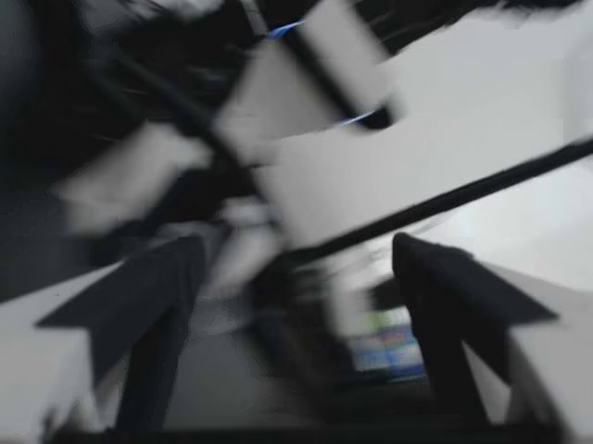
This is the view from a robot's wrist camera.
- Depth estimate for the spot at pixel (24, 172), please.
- 15.7 inches, roughly.
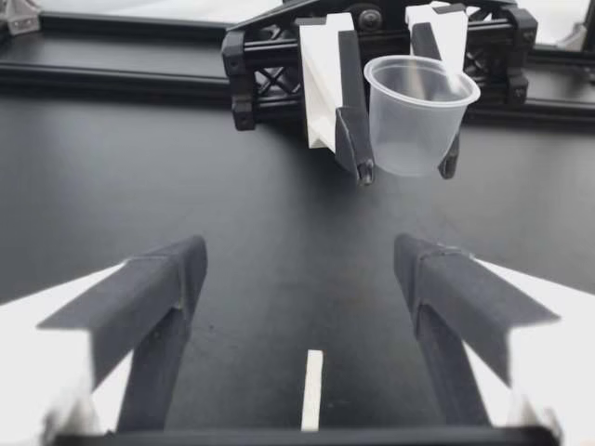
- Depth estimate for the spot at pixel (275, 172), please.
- 20.3 inches, roughly.
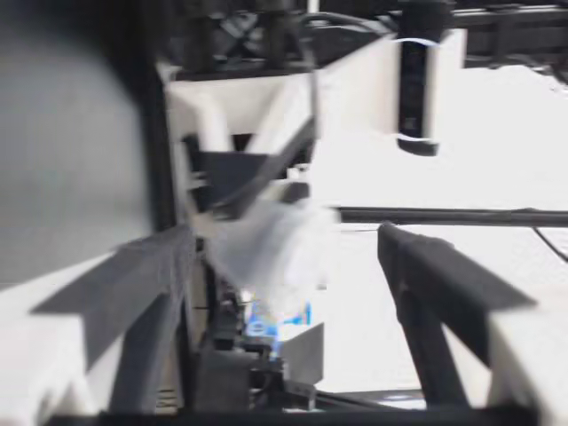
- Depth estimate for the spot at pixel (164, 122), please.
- 22.7 inches, roughly.
